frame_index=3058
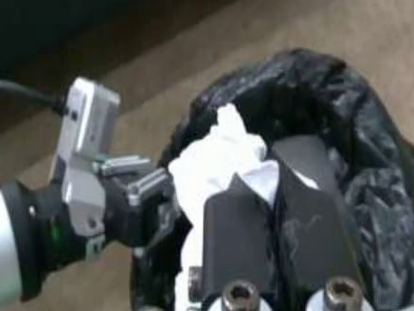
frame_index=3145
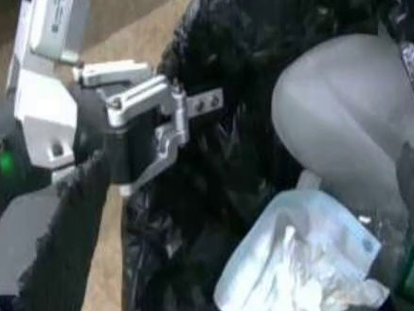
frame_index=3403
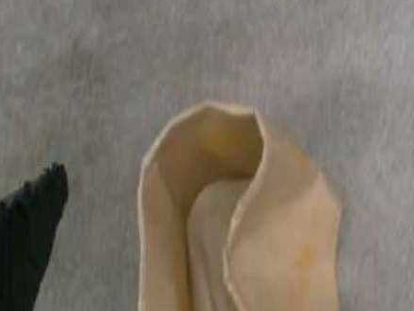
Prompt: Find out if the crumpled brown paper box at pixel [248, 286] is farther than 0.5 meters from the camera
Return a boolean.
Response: false

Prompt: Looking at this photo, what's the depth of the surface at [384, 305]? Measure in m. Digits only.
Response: 0.273

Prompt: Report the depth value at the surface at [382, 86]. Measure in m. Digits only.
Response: 0.299

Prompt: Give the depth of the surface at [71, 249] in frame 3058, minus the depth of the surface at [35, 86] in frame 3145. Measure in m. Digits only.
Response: 0.090

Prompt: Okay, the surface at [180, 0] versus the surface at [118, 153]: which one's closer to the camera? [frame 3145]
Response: surface at [118, 153]

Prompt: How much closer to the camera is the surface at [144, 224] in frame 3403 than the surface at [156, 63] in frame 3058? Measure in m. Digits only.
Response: 0.791

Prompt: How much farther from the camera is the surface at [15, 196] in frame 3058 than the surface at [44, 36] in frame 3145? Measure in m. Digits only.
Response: 0.074

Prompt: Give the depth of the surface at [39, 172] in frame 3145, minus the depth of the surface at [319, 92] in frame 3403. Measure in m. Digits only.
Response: -0.042

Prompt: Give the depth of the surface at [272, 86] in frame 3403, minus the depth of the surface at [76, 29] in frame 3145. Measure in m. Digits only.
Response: 0.043

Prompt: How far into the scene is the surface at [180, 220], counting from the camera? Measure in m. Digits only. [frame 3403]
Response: 0.264

